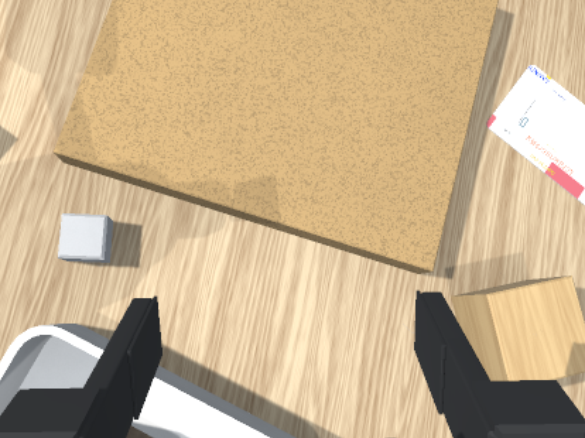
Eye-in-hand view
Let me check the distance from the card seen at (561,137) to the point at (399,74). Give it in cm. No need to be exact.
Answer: It comes to 12 cm.
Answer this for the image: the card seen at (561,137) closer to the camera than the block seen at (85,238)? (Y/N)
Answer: N
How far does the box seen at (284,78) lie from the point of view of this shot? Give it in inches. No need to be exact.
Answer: About 13 in.
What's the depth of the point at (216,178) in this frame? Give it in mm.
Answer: 329 mm from the camera.
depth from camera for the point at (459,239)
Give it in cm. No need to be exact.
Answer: It's about 37 cm away.
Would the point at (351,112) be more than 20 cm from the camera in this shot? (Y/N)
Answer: Y
